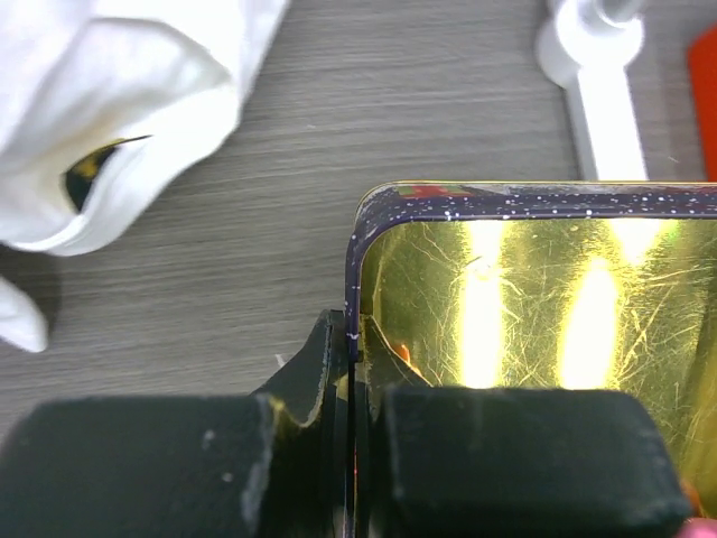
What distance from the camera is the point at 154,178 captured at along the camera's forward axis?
21.5 centimetres

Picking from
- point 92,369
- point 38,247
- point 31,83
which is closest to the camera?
point 31,83

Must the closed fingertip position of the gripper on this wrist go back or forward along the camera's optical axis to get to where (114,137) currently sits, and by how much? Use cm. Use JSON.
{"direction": "forward", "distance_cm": 3.6}

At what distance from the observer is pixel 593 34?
26.6 cm

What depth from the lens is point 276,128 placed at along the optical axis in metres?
0.274

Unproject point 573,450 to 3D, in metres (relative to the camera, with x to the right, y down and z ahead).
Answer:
(0.016, 0.013, 0.032)

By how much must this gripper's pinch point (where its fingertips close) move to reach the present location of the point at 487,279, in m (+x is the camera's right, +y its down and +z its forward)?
(0.048, -0.015, 0.003)

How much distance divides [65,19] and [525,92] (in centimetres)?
26.2

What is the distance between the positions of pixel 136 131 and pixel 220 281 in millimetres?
94

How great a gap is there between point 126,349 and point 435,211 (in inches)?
8.64

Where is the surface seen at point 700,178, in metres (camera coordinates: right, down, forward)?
(0.235, -0.064, 0.299)

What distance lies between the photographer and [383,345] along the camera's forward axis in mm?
112

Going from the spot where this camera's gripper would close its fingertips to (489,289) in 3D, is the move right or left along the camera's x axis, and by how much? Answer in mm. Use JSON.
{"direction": "right", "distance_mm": 48}

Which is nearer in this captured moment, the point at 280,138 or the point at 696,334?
the point at 696,334

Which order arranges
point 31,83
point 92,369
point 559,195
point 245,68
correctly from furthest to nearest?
point 92,369
point 245,68
point 31,83
point 559,195

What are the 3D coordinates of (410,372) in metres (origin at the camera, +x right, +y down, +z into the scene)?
(0.011, 0.022, 0.095)

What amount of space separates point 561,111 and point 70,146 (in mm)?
286

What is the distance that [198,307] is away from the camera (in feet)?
0.836

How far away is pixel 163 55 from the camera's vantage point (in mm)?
178

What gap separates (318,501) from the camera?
0.063 metres

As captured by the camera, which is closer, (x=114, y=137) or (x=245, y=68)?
(x=114, y=137)

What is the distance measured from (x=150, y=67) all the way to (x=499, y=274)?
15.9 centimetres

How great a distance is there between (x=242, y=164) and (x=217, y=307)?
8.8 centimetres

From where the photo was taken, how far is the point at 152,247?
0.843ft

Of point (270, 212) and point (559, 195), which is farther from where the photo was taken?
point (270, 212)

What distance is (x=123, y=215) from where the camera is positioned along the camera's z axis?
0.205 m

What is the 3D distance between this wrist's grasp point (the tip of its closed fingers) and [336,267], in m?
0.119
